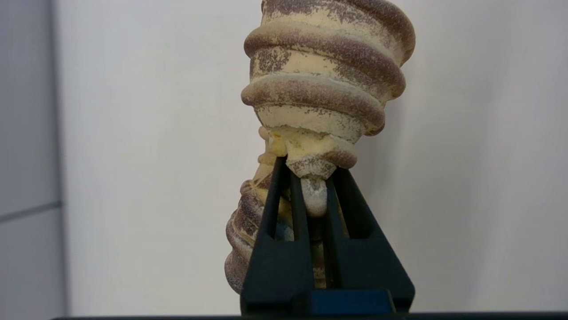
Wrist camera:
Which has the larger distance to the camera, the surface at 81,242 or the surface at 394,197?
I'd go with the surface at 81,242.
Find the distance between the surface at 449,219 and the camera. A rough figure will do.
It's about 168 millimetres away.
Can you tell how far the surface at 416,230 is from the camera? A rough figure will do.
Approximately 174 millimetres.
Tell me if the surface at 545,184 is nearer to the camera than 70 millimetres. True or false?
False.
The surface at 52,170 is how far from the camera? A rough figure will do.
Close to 253 millimetres.
Straight-line distance, the surface at 512,199 to the surface at 416,230? A rough figure will do.
It comes to 53 millimetres.
From where this photo was taken, how far away is the surface at 512,199? A rough figure will do.
Close to 156 millimetres.
Give an estimate of the distance between the surface at 545,184 and the surface at 52,170. A rough figure will do.
It's about 363 millimetres.
